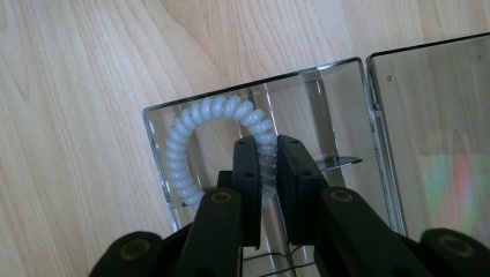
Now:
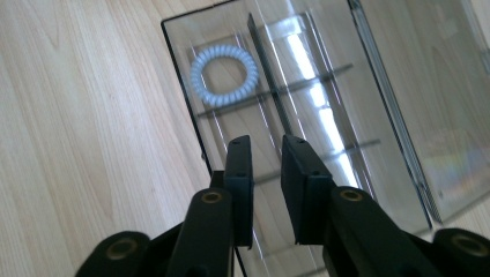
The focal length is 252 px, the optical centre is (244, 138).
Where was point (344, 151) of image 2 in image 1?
hidden
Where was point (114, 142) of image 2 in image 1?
[92, 210]
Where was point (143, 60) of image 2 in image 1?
[126, 121]
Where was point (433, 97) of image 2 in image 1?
[443, 185]
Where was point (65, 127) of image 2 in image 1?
[37, 190]
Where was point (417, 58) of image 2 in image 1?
[433, 140]
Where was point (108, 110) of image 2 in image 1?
[85, 174]
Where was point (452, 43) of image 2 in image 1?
[474, 126]
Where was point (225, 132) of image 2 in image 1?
hidden
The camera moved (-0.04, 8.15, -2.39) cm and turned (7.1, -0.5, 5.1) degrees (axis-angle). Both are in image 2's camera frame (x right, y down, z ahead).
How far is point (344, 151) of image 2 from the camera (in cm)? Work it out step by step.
Same point in image 1: hidden, so can't triangulate
Depth ≈ 20.6 cm
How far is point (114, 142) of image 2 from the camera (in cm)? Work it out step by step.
Same point in image 1: (92, 210)
Lens distortion: small
Corrected for the turn = (92, 210) rotated by (-7.1, 0.5, -5.1) degrees = (96, 259)
Disparity in y = 259 − 142 = 117 px
Pixels from centre = 259 − 138 = 121 px
Depth = (focal length × move down − pixels from centre × move ahead) ÷ disparity = (252 × 8.15 − 121 × (-2.39)) ÷ 117 = (2053.8 − (-289.19)) ÷ 117 = 2342.99 ÷ 117 = 20.0 cm
